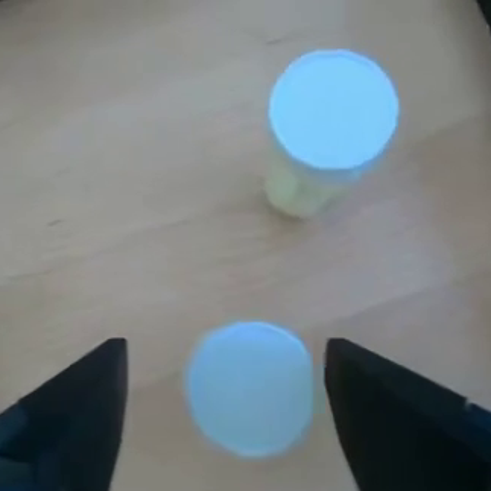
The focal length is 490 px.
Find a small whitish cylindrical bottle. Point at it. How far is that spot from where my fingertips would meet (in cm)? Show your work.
Where the fingertips would meet: pixel (237, 349), depth ≈ 10.9 cm
Small whitish cylindrical bottle: pixel (335, 107), depth ≈ 10.1 cm
Ahead = object depth − fingertip depth = 10.1 − 10.9 = -0.8 cm
Right of the fingertips ≈ 1.9 cm
Down from the fingertips ≈ -5.1 cm
Total distance = √(ahead² + right² + down²) = √((-0.8)² + 1.9² + (-5.1)²) = 5.5 cm
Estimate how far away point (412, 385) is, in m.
0.082
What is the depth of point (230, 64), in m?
0.164
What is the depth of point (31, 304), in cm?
16.6
